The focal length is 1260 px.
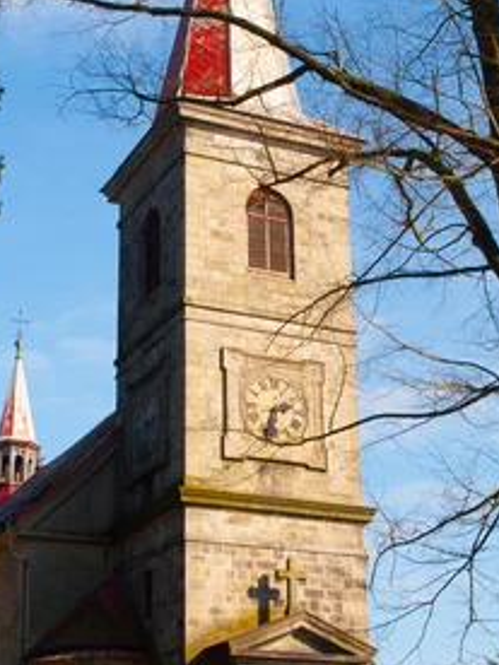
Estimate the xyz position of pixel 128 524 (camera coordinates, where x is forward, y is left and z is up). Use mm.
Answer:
(22037, 2127, -3382)

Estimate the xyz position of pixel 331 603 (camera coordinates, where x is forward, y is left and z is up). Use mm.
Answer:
(20746, -1358, -4497)

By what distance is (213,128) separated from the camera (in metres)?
23.4

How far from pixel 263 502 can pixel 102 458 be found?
3.93 m

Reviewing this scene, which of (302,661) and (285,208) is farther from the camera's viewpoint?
(285,208)

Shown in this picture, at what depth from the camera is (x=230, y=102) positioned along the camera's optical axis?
34.9 feet

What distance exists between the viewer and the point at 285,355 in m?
22.1

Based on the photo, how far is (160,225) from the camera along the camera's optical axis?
24.1 metres

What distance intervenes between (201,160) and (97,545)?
24.0ft

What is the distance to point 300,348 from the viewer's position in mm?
22296

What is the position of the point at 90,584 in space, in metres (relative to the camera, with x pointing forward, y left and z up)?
(22.62, 2.89, -4.57)

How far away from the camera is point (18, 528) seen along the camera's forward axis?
22.3 meters

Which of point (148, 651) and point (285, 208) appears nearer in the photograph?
point (148, 651)

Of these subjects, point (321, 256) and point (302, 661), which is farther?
point (321, 256)

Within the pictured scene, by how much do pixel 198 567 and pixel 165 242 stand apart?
6.63 metres

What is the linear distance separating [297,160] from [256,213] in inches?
53.6

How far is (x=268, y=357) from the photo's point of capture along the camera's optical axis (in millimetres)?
22006

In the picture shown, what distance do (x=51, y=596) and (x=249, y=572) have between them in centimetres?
422

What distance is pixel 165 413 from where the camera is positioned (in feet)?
71.7

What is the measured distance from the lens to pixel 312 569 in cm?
2075

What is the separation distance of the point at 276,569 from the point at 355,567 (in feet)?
5.38
